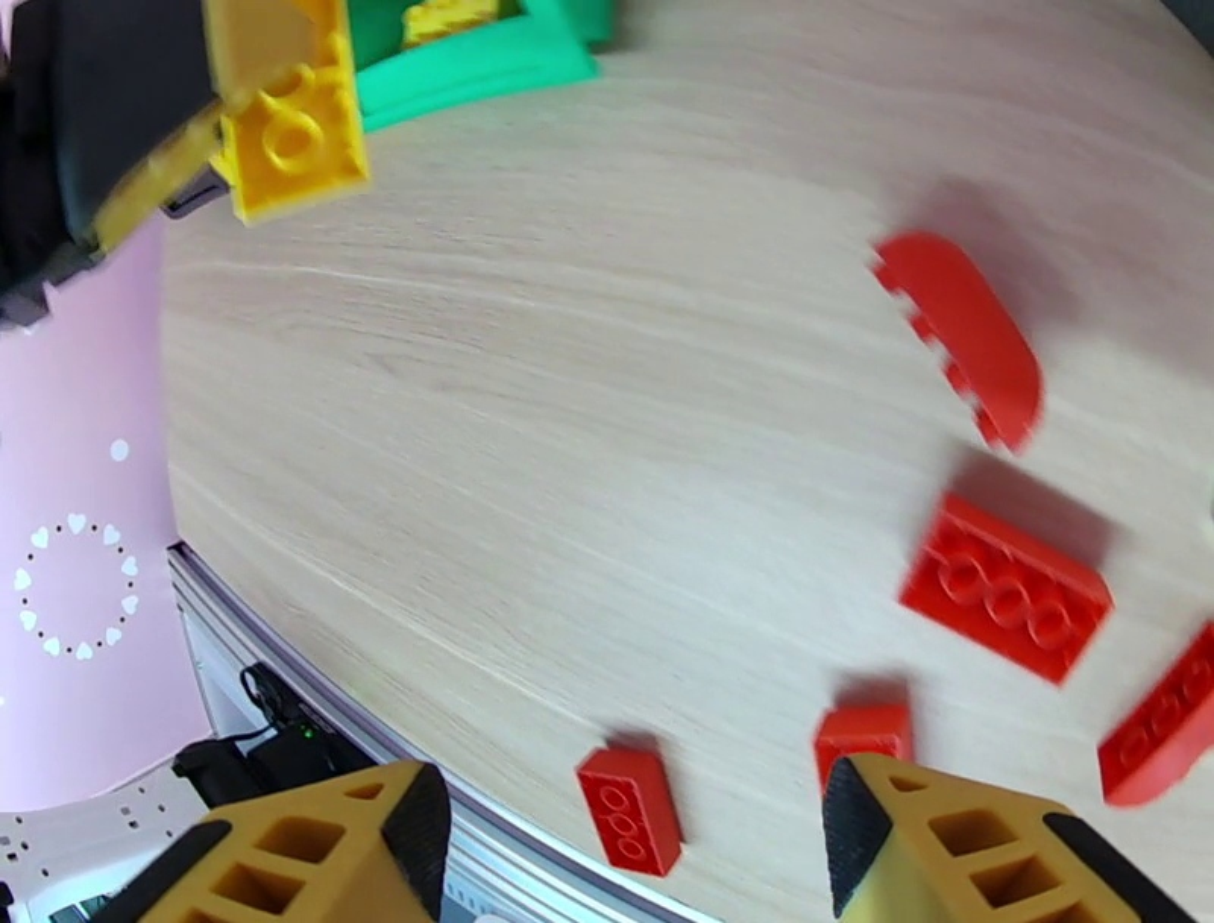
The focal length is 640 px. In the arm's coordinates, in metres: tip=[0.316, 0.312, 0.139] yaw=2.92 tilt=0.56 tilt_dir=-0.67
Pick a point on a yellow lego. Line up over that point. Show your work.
Yellow lego: pixel (431, 20)
Spot straight below the gripper: (832, 543)
Error right in the image ≈ -0.145 m
Error up in the image ≈ 0.201 m
Image right, in the arm's axes = (cos(yaw), sin(yaw)) = (cos(2.92), sin(2.92)) = (-0.976, 0.220)
Image up, in the arm's axes = (-sin(yaw), cos(yaw)) = (-0.220, -0.976)
Move = error right * image right + error up * image up = -0.145 * (-0.976, 0.220) + 0.201 * (-0.220, -0.976) = (0.097, -0.228) m
Goal = tip + move = (0.316, 0.312) + (0.097, -0.228) = (0.413, 0.084) m
Length of the move = sqrt(0.097^2 + (-0.228)^2) = 0.248 m
Lined up before the move (within 0.02 m)? 0.248 >= 0.02, so no
